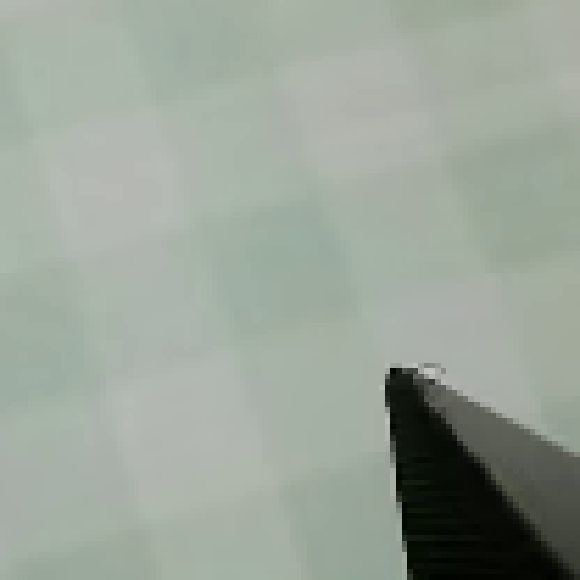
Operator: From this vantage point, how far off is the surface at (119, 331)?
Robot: Somewhere near 37.7 centimetres.
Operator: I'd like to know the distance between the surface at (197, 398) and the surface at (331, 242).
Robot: The distance is about 6.0 centimetres.
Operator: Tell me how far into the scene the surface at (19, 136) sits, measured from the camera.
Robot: Depth: 38.4 centimetres.
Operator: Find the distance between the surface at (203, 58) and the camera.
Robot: Around 39.7 centimetres.
